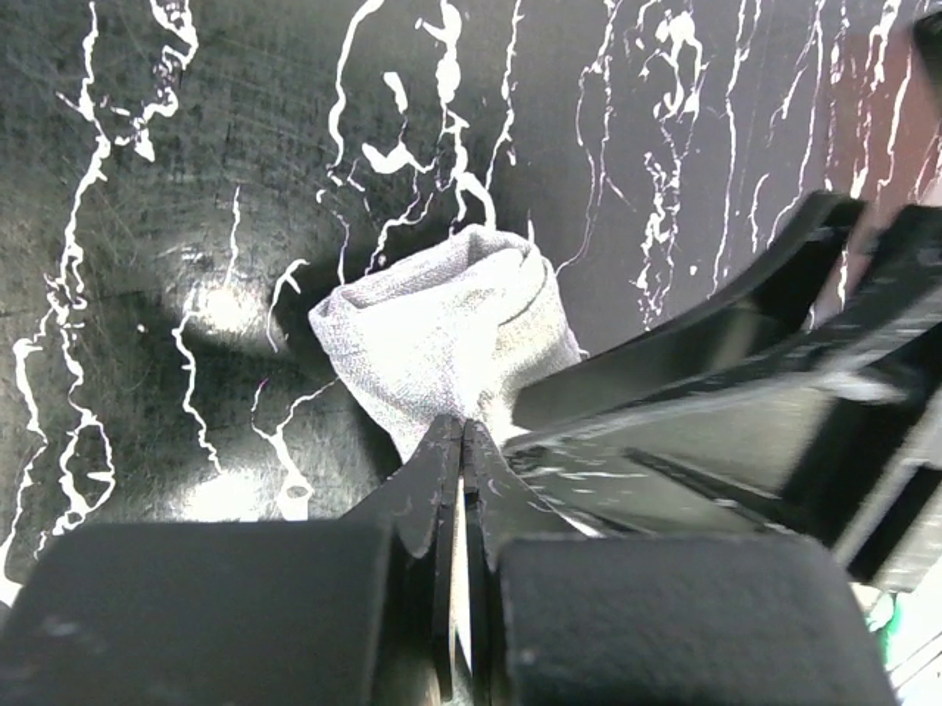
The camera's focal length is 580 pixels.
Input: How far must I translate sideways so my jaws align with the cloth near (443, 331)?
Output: Best guess: 0.6 cm to the left.
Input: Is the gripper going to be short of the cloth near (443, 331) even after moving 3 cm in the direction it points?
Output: No.
